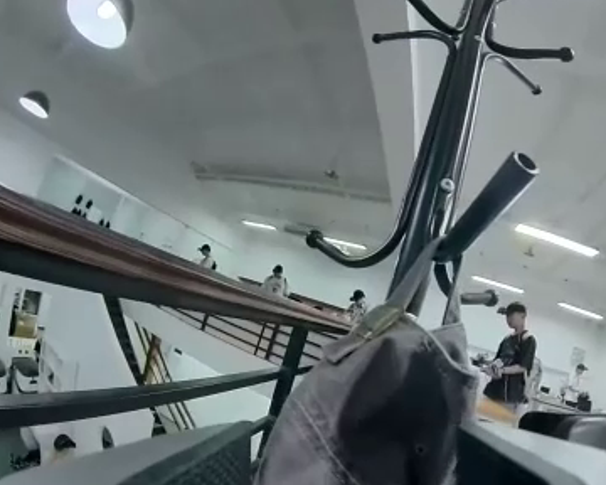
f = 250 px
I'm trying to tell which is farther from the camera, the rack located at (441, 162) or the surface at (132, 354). The surface at (132, 354)
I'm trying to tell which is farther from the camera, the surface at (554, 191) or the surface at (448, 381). The surface at (554, 191)
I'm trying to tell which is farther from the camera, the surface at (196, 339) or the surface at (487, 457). The surface at (196, 339)
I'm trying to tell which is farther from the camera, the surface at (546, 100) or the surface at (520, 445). The surface at (546, 100)
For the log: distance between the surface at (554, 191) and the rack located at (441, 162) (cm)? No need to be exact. 380 cm
